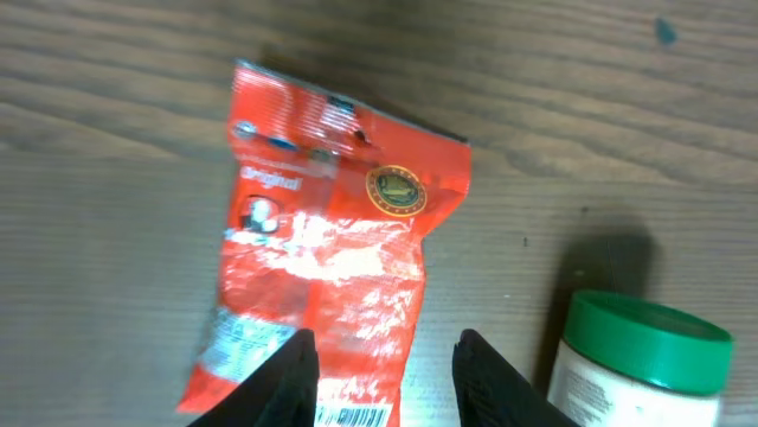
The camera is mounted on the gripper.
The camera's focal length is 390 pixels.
1. Suppose a light puff of air blows the thin red crinkly packet located at (x=353, y=178) slightly toward the camera's left. Do the thin red crinkly packet located at (x=353, y=178) and the green ribbed lid end up closer together or further apart?
Further apart
2. Does the left side of the frame lie nearer to the green ribbed lid than the right side does?
No
